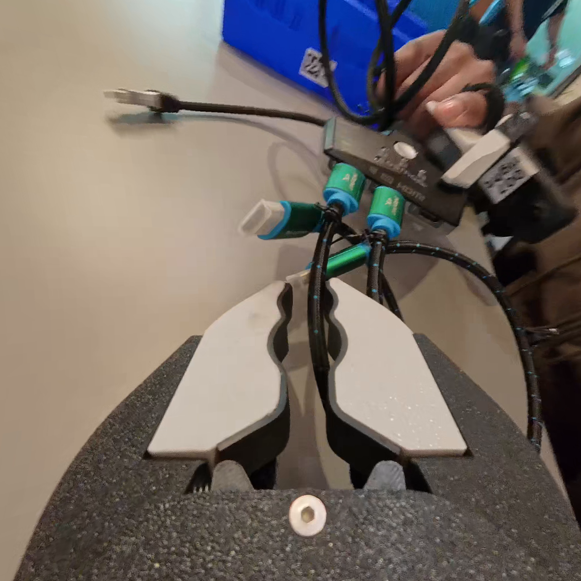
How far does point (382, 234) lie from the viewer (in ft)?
0.472

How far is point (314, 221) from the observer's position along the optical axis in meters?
0.136

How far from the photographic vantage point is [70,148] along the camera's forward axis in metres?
0.225

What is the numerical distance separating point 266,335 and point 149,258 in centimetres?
13.3

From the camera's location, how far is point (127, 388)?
0.150 metres

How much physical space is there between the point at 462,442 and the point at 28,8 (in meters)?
0.453

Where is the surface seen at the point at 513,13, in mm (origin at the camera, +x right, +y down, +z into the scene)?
(1243, -1527, 1713)

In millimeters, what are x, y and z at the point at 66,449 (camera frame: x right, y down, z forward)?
(-91, 66, 129)

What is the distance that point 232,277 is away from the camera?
0.692 ft

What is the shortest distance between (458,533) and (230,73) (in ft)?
1.503

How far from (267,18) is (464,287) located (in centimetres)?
39.4

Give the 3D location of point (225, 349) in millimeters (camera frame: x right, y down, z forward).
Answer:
(-18, 18, 90)

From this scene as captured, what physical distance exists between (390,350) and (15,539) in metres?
0.145

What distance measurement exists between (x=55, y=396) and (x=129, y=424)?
97 millimetres

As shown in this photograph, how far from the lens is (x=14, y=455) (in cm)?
12.3

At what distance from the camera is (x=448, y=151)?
8.82 inches

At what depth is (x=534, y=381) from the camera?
14.7 centimetres

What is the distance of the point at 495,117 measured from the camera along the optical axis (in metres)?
0.202
